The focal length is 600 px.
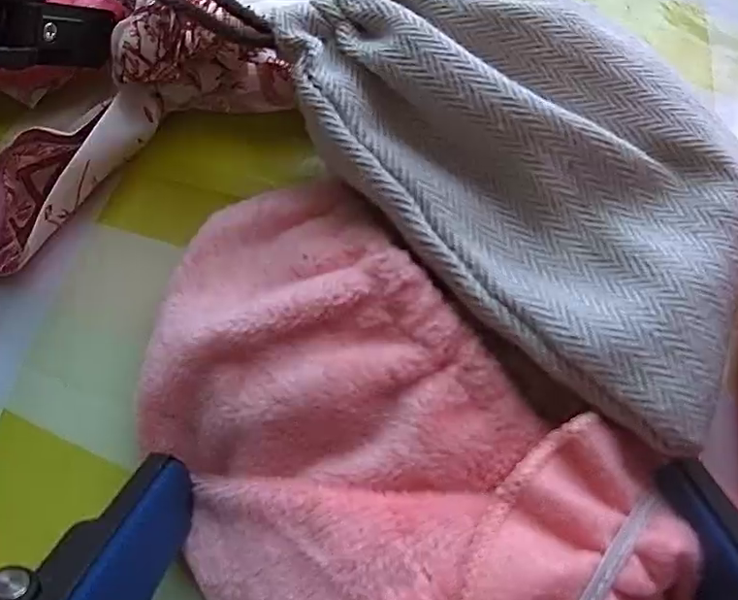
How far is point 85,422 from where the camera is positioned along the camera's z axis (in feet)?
0.419

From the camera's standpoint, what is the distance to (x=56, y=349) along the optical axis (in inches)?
5.36

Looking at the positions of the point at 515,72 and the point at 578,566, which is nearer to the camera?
the point at 578,566

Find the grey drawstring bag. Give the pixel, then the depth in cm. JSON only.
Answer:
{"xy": [511, 175], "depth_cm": 10.9}

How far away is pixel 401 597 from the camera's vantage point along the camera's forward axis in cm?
8.5

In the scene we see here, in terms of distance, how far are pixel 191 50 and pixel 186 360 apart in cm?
8.3

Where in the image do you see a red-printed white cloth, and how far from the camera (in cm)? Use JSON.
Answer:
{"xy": [182, 79], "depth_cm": 15.1}

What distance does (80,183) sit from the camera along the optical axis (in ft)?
0.475

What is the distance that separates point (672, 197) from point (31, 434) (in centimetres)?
15.3

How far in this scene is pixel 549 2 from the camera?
11.4cm

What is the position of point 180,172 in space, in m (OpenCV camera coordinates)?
(-0.053, -0.035, 0.158)

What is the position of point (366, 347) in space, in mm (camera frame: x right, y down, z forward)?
(-1, 8, 103)

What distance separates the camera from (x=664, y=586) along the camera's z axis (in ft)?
0.269

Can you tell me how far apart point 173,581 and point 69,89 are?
0.516 feet

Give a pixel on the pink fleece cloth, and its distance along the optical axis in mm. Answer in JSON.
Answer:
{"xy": [375, 467], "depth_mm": 97}

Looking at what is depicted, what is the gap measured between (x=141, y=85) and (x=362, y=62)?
0.229 ft

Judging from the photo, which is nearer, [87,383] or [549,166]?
[549,166]

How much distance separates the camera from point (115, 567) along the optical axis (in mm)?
81

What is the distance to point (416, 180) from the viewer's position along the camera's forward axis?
11.2 cm

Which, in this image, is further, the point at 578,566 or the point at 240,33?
the point at 240,33
